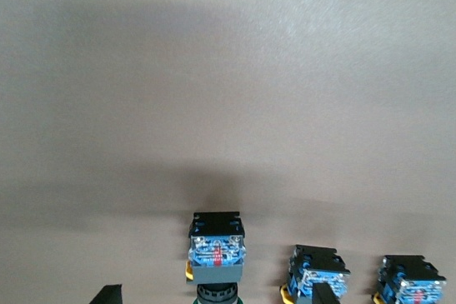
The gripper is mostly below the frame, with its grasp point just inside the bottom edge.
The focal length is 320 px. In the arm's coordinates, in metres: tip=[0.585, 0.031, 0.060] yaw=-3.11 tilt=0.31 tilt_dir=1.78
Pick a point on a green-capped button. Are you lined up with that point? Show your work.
Green-capped button: pixel (217, 278)
Where the gripper would land: (216, 241)
Gap right in the picture ≈ -0.001 m
Gap up in the picture ≈ -0.029 m
Picture right, in the arm's axes = (cos(yaw), sin(yaw)) = (cos(-3.11), sin(-3.11)) = (-1.000, -0.032)
Picture up, in the arm's axes = (-sin(yaw), cos(yaw)) = (0.032, -1.000)
Move = gap right × picture right + gap up × picture up = -0.001 × (-1.000, -0.032) + (-0.029) × (0.032, -1.000) = (0.000, 0.029) m
Target = tip + move = (0.585, 0.031) + (0.000, 0.029) = (0.585, 0.060) m
Distance to move = √(0.000² + 0.029²) = 0.029 m
Lined up (within 0.02 m)? 0.029 ≥ 0.02, so no
